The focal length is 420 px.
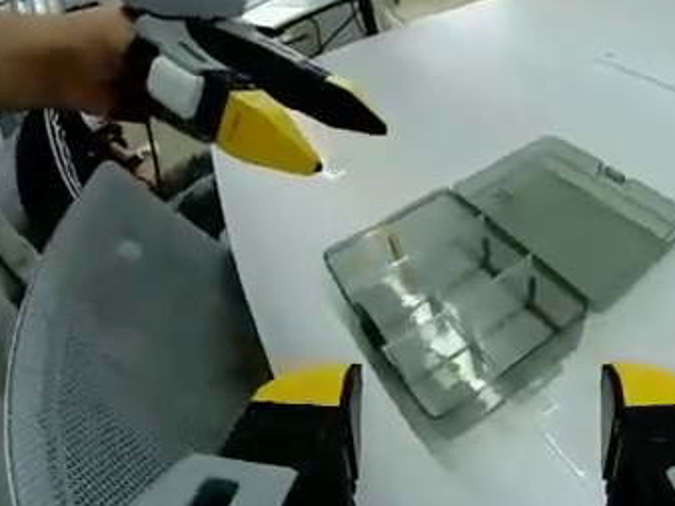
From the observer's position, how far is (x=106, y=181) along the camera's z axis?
341mm

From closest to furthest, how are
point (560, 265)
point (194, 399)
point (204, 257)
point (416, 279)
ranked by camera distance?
point (560, 265)
point (194, 399)
point (416, 279)
point (204, 257)

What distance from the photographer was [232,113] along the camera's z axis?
16.4 centimetres

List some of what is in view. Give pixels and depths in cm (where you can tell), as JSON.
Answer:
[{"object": "grey mesh chair", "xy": [114, 353]}, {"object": "lid", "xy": [584, 217], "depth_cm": 28.6}, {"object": "box", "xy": [456, 293]}]

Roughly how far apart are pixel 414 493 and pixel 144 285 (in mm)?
253

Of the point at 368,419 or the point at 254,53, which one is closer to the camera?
the point at 254,53

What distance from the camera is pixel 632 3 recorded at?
658mm

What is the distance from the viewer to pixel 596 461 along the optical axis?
0.625 ft

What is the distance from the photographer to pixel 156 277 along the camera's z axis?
1.136 ft

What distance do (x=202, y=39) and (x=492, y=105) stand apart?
398 millimetres

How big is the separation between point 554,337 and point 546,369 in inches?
1.58

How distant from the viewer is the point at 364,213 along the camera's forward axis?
1.374 ft

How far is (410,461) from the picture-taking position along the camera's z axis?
0.784ft

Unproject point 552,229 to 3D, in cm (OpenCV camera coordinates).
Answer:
(16.1, -1.5, 28.9)

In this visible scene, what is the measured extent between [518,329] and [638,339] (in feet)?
0.28

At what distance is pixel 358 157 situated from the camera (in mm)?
494

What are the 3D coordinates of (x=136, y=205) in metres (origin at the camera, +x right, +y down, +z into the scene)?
(-0.192, -0.035, 0.365)

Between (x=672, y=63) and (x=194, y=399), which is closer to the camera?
(x=194, y=399)
